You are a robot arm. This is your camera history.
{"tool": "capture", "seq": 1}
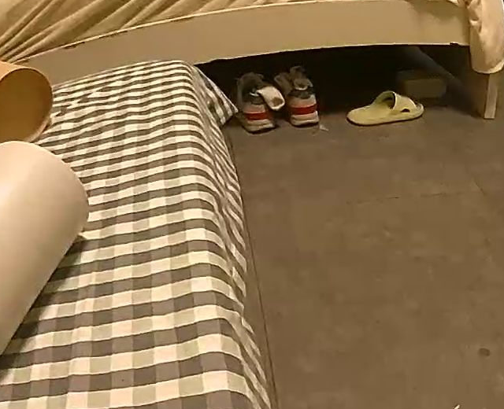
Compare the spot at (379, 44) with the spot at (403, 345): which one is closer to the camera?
Closer: the spot at (403, 345)

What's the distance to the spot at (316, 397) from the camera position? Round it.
I'd estimate 0.7 meters.

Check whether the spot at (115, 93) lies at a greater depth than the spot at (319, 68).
No

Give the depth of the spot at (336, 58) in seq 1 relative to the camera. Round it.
It's roughly 1.6 meters from the lens.

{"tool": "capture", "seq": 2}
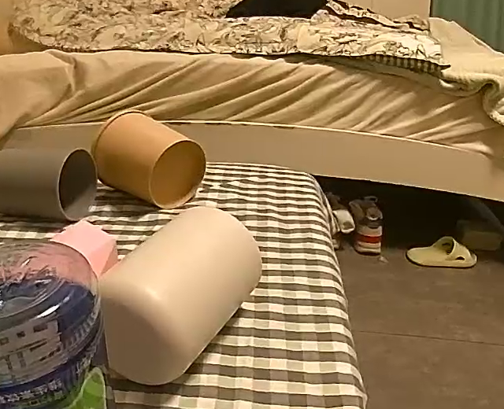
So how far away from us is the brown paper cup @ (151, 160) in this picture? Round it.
That's 0.4 meters.

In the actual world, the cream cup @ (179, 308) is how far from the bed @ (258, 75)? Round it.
Roughly 1.1 meters in a straight line.

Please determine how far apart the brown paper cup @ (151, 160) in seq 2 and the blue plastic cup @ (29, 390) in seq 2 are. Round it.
Straight line: 0.3 meters.

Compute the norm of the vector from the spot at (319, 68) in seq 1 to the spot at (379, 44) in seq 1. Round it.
0.4 meters

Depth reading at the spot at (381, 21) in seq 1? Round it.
Somewhere near 1.2 meters.

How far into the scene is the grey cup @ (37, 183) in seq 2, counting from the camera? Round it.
Maybe 0.4 meters.

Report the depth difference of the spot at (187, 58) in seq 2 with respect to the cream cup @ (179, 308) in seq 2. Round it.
It's 1.1 meters deeper.

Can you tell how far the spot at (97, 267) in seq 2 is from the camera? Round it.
Roughly 0.3 meters from the viewpoint.

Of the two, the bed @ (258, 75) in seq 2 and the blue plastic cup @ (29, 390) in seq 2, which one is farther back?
My answer is the bed.

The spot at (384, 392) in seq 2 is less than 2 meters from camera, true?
Yes

